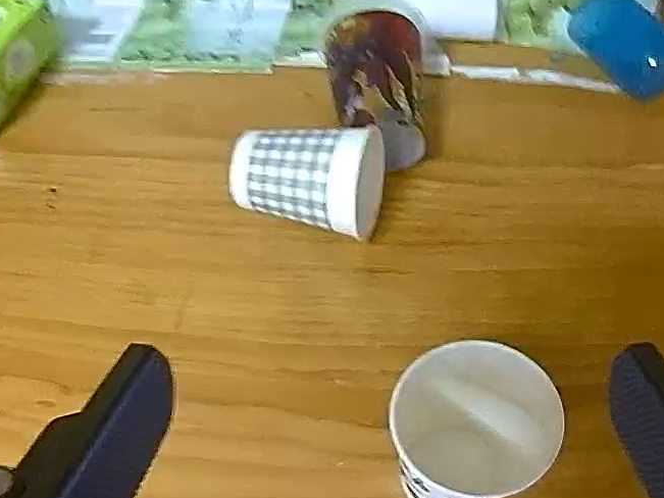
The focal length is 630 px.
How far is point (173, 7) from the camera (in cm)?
59.3
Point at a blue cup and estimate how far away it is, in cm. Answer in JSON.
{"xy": [625, 53], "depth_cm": 52.2}
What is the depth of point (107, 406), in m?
0.089
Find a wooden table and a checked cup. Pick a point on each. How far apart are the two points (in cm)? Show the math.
Wooden table: pixel (180, 298), depth ~ 36.8 cm
Checked cup: pixel (309, 181), depth ~ 37.0 cm
Gap across the image ~ 10.9 cm
Depth gap = 37.0 - 36.8 = 0.2 cm
Total distance = sqrt(gap across the image**2 + depth gap**2) = sqrt(10.9**2 + 0.2**2) = 10.9 cm
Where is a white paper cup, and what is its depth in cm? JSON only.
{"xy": [475, 428], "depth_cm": 24.7}
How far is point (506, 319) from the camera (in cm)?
37.3
